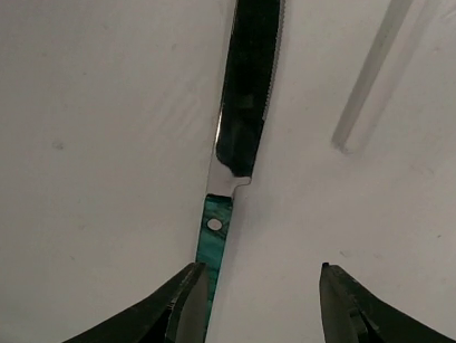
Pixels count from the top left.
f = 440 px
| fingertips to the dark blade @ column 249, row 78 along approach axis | 5 cm. |
